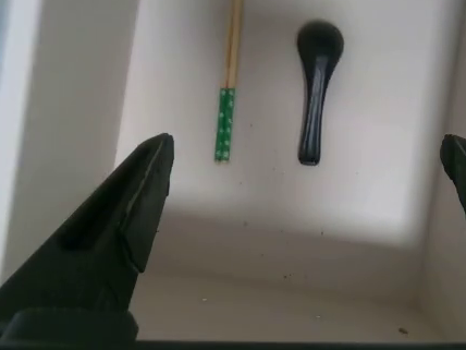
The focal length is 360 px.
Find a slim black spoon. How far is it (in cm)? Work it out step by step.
Pixel: (314, 95)
Edges: (320, 21), (320, 158)
Size in pixels = 158 - 21 = 137 px
True size ≈ 13.2 cm
Distance = focal length * true size / size in pixels = 360 * 13.2 / 137 = 34.7 cm
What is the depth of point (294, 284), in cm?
36.2
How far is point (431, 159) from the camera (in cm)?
36.5
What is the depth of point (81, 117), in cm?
29.2
